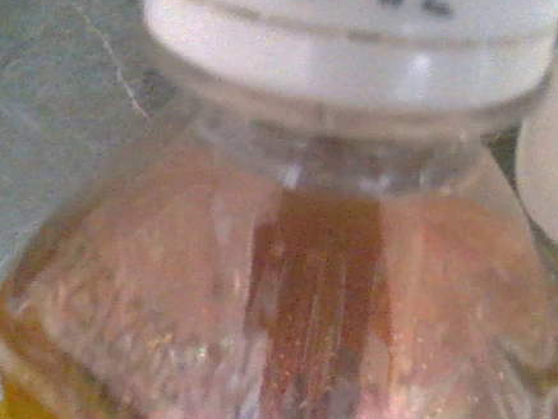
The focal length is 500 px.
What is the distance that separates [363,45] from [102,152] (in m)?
0.054

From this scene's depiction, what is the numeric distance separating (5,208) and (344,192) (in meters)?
0.077

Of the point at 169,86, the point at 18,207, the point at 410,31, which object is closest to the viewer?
the point at 410,31

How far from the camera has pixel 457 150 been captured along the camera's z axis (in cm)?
7.5

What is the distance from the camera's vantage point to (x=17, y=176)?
0.339 feet

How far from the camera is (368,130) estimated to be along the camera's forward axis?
0.071 metres

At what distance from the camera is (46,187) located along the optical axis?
103 mm

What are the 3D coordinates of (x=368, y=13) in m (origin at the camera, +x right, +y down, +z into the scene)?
(0.011, -0.025, 0.062)

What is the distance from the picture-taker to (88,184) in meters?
0.100

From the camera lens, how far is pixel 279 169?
0.248 feet

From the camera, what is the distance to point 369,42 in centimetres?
6.4

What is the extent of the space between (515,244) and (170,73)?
0.198ft

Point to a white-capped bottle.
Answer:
(307, 326)

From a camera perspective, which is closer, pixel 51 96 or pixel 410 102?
pixel 410 102

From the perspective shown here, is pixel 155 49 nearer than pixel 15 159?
Yes

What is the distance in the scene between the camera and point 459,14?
0.202ft

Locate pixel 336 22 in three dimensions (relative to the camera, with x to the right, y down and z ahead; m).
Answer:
(0.007, -0.024, 0.064)

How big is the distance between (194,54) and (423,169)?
0.038 metres
